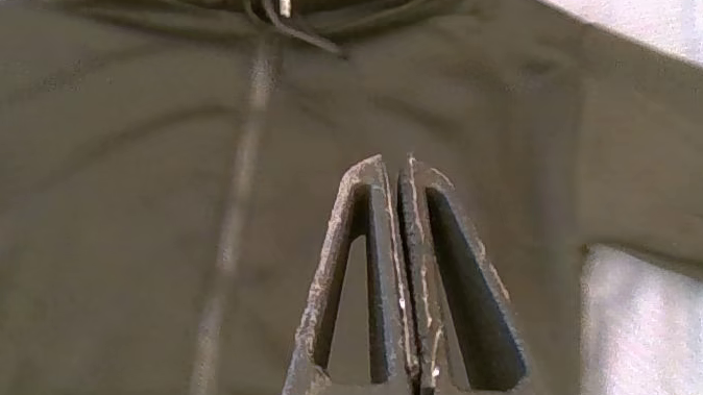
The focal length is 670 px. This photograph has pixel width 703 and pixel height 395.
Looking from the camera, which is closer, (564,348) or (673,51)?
(564,348)

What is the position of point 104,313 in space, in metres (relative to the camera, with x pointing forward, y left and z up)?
(0.471, 0.176, -0.082)

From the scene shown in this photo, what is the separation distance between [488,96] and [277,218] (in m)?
0.189

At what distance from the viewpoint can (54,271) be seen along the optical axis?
1.594 ft

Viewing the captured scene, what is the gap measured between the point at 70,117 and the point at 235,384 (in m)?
0.268

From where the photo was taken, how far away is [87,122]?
548 millimetres

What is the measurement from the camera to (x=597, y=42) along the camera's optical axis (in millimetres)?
537

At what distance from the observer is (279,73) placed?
560mm

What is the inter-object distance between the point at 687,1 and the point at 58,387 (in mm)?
604

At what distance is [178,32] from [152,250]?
7.99 inches

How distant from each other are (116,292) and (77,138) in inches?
5.64

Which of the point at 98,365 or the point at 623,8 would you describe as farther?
the point at 623,8

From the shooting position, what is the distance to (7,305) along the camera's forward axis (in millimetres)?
473

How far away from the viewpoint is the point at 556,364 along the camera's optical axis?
43.5 centimetres

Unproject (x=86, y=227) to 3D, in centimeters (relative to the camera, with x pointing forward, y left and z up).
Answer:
(50.3, 20.3, -2.3)

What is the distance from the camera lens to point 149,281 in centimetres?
48.3

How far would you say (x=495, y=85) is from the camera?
528mm

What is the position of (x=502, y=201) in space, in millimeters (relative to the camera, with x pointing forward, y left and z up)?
(487, -108, -3)

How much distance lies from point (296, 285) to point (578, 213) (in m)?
0.207

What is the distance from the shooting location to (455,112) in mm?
523
